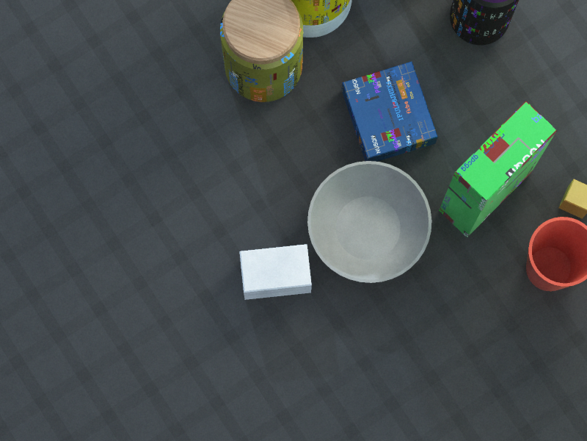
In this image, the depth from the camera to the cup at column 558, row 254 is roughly 1.69 m.
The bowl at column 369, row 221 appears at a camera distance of 1.70 m.
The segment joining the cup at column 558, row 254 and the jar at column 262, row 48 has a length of 0.37 m.
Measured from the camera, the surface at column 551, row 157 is 1.72 m away.
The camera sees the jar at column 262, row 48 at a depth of 1.59 m.
